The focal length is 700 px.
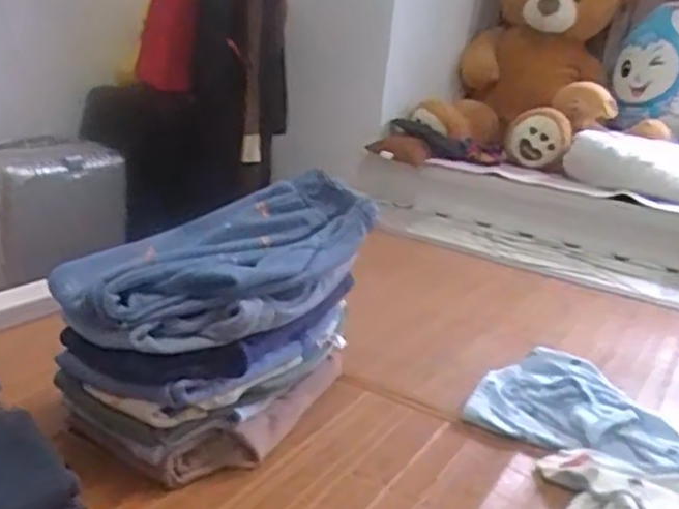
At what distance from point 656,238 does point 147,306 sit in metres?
1.278

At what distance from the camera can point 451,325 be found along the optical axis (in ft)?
3.883

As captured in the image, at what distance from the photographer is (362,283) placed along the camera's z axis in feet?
4.184

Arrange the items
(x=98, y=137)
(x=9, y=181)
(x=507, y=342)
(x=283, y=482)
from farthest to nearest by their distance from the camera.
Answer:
(x=98, y=137) > (x=9, y=181) > (x=507, y=342) > (x=283, y=482)

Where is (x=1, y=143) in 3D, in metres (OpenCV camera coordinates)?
(-0.754, -0.248, 1.565)

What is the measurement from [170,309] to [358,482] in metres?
0.283

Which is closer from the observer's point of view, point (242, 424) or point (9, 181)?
point (242, 424)

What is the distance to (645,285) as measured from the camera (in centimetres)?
148.1

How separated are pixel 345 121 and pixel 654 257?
0.887 metres

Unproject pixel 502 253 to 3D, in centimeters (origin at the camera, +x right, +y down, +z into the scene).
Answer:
(37.0, -0.1, 159.4)

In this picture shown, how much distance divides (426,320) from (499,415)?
317 mm

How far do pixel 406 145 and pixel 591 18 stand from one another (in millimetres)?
714

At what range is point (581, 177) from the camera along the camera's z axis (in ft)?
5.582

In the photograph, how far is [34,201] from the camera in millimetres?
1540

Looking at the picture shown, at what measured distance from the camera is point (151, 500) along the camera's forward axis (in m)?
0.697

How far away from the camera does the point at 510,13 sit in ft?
6.763

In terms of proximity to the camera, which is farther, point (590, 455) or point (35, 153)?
point (35, 153)

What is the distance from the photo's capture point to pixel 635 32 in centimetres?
199.7

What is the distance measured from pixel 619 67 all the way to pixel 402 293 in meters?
1.156

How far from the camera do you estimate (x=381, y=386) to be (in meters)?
0.970

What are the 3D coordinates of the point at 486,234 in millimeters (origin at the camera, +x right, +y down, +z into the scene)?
(361, -49, 1717)

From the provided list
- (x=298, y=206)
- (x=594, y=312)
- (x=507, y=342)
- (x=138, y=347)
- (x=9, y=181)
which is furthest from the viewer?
(x=9, y=181)

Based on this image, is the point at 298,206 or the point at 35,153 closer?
the point at 298,206
